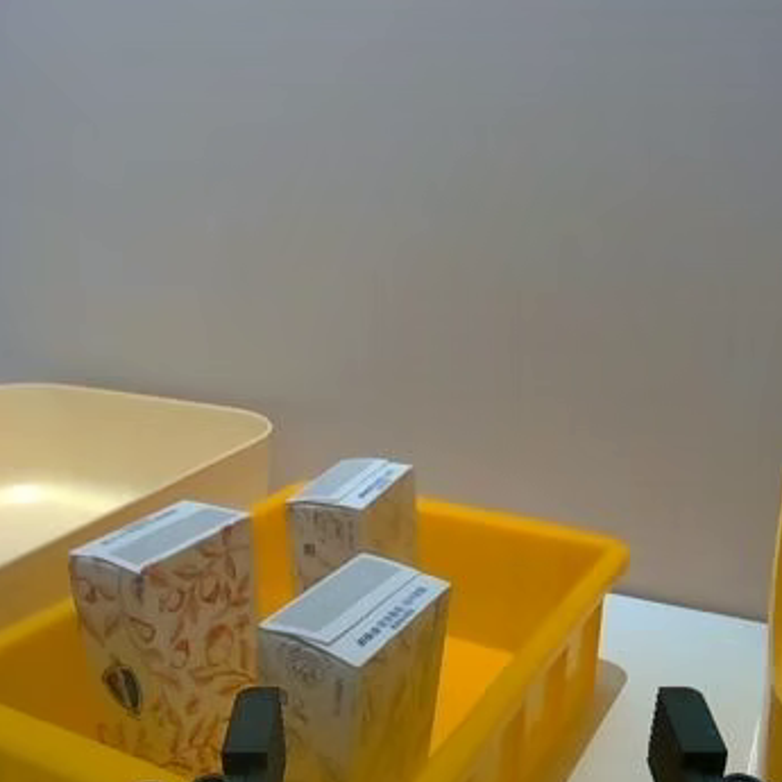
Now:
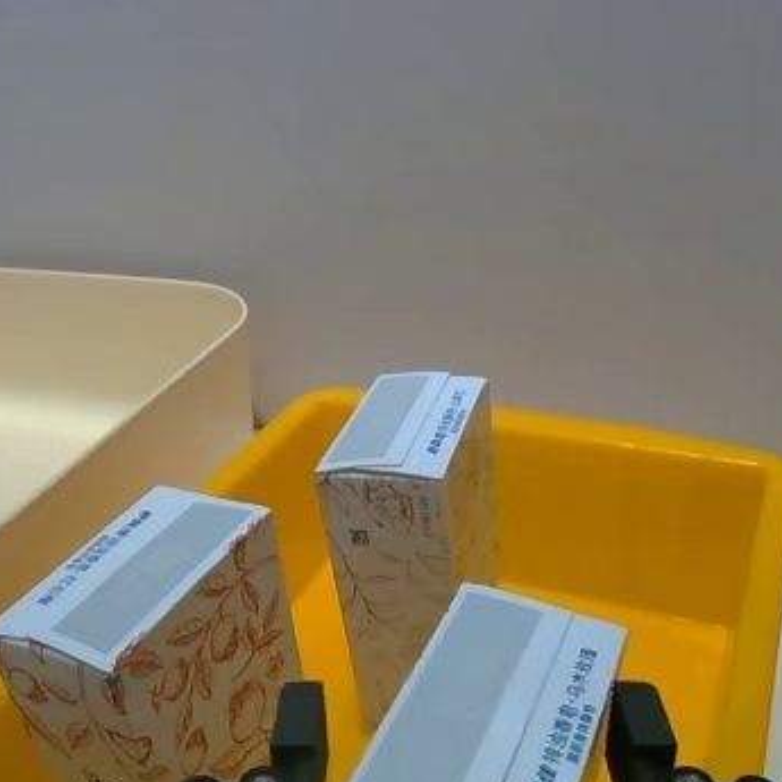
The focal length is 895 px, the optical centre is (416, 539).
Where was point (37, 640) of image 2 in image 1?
[97, 557]
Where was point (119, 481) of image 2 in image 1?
hidden
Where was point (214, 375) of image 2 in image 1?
[240, 468]
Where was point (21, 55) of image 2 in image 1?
[140, 246]
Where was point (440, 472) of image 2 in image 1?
[362, 506]
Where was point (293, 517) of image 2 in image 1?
[280, 564]
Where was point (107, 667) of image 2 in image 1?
[136, 570]
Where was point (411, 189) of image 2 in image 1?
[397, 353]
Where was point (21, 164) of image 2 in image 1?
[127, 317]
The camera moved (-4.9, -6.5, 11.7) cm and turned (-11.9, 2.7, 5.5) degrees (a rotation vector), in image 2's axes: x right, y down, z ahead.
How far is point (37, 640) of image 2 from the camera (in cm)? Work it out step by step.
In image 1: (97, 557)
Lens distortion: small
Corrected for the turn = (97, 557) rotated by (11.9, -2.7, -5.5) degrees = (38, 402)
Shift in y = 402 - 640 = -238 px
Pixels from centre = 402 - 539 = -137 px
Depth = (focal length × move down - pixels from centre × move ahead) / shift = (895 × (-6.5) - (-137) × 11.7) / (-238) = (-5817.5 - (-1602.9)) / (-238) = -4214.6 / (-238) = 17.7 cm
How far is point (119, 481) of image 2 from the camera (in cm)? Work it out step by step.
In image 1: hidden, so can't triangulate
Depth ≈ 31.2 cm
